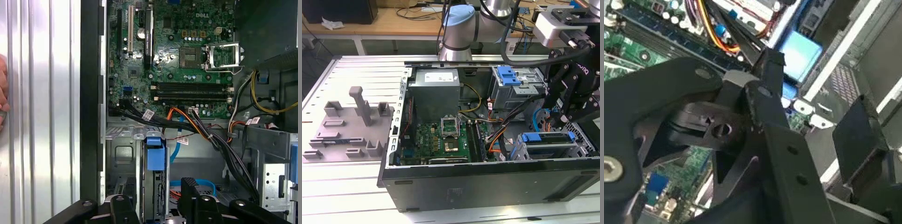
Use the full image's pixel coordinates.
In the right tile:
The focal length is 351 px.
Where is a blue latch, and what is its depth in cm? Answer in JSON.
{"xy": [798, 56], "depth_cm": 21.7}
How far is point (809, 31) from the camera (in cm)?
21.6
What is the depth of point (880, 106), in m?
0.220
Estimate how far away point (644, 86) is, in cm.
9.1
